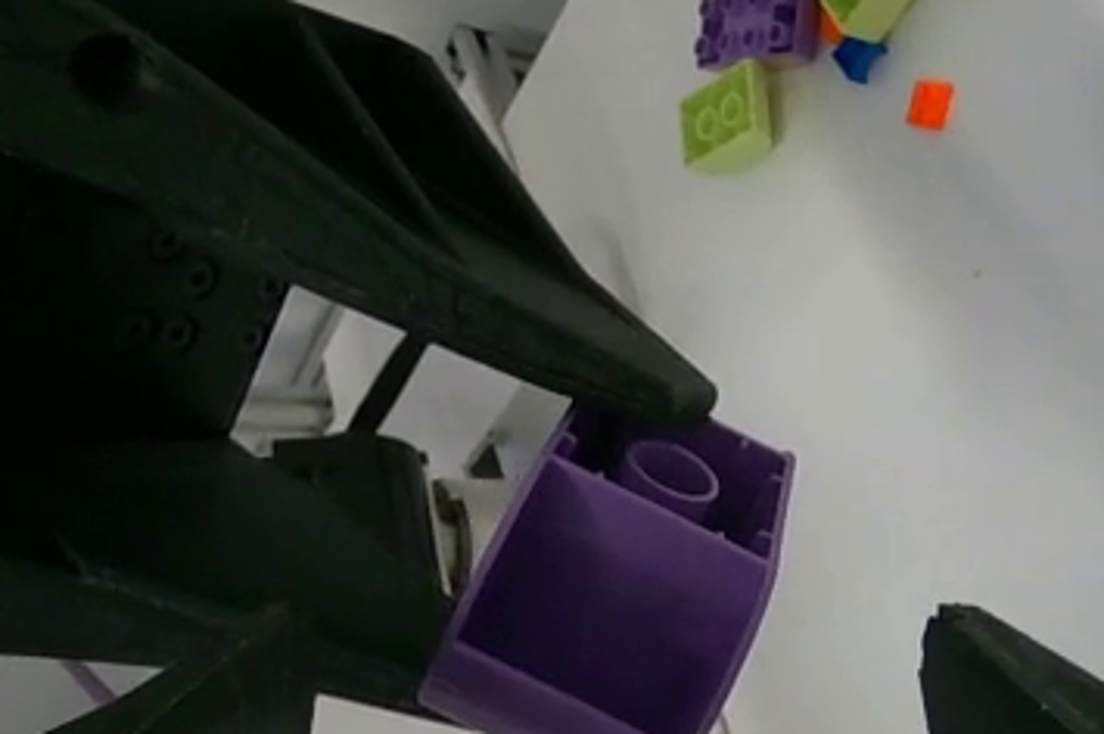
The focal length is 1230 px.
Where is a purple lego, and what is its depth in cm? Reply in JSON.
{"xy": [601, 632], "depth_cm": 14.3}
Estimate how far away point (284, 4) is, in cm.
17.1
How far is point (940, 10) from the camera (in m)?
0.433
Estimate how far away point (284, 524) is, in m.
0.190
